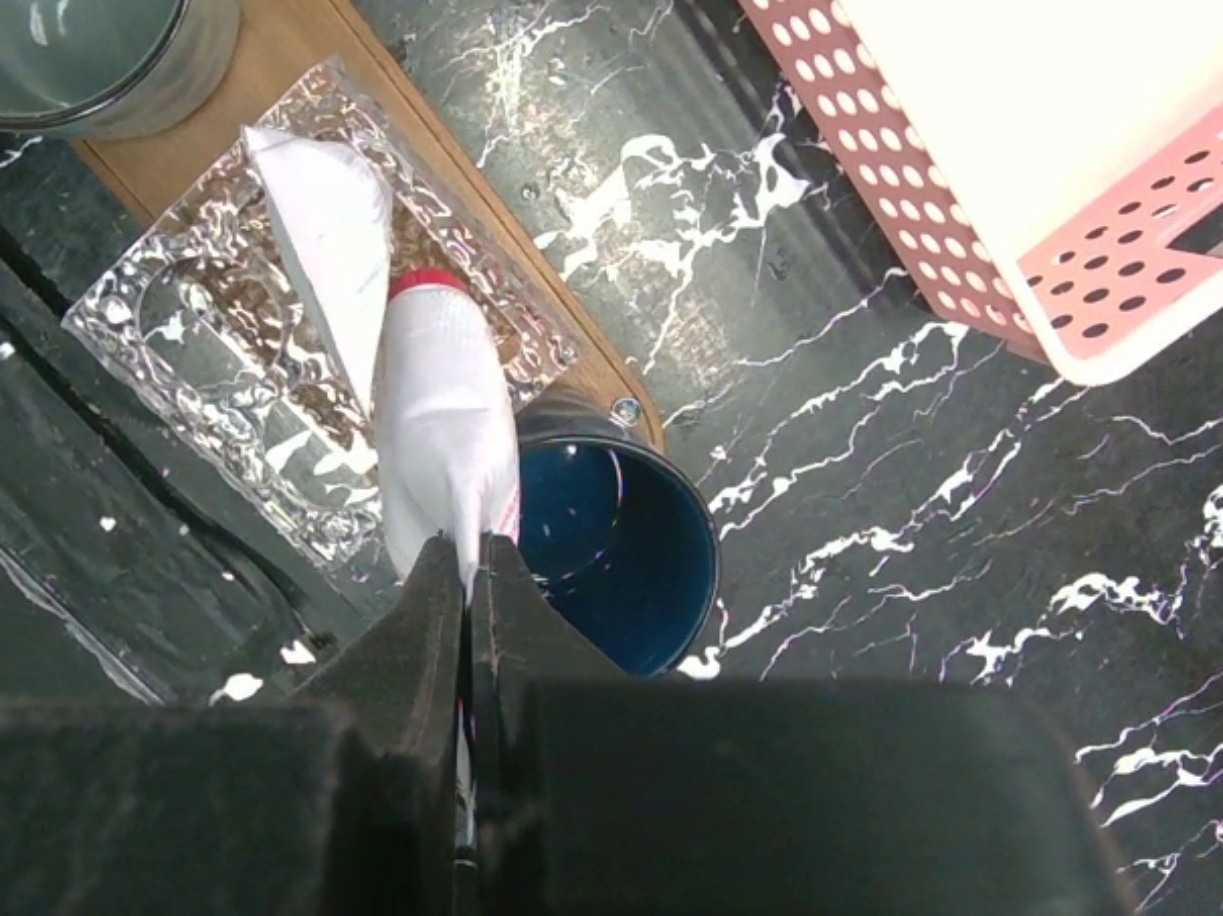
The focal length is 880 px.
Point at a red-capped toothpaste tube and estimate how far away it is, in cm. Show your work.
Location: (441, 409)
Endpoints: (377, 436), (514, 424)
Size in the image = sqrt((514 - 377)^2 + (436 - 424)^2) = 138 px
True size: about 2.6 cm
Depth = focal length * true size / size in the image = 880 * 2.6 / 138 = 16.6 cm
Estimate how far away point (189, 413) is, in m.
0.236
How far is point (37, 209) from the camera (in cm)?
31.8
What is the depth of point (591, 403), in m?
0.301
